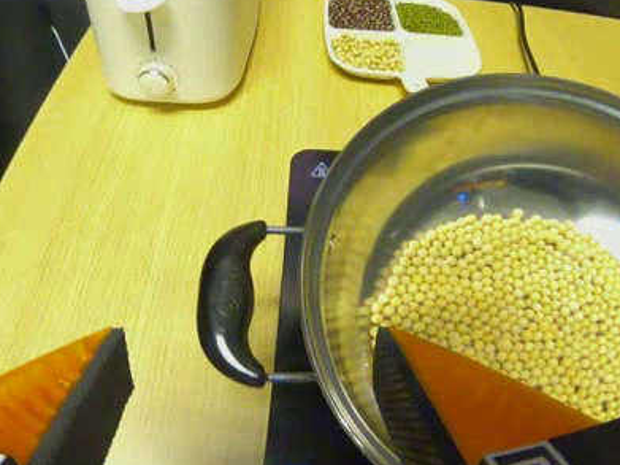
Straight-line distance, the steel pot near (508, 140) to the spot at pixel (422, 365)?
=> ~0.214 m
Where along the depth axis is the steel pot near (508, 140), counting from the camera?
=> ~0.293 m
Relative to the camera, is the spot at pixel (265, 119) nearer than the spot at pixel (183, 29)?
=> No
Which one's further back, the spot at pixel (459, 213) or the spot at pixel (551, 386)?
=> The spot at pixel (459, 213)
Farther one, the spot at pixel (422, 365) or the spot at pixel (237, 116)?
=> The spot at pixel (237, 116)
